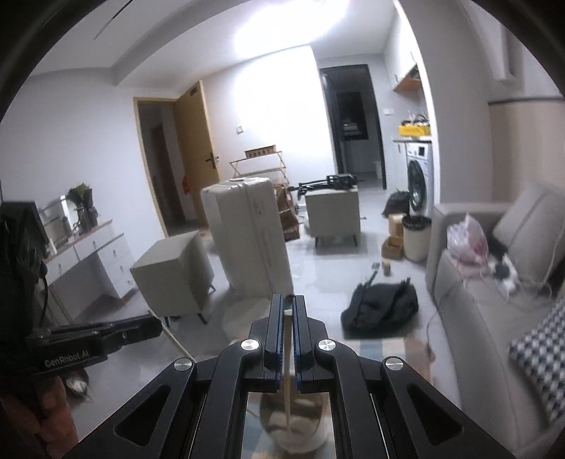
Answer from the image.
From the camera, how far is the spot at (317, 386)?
0.07 m
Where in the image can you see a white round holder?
(318, 424)
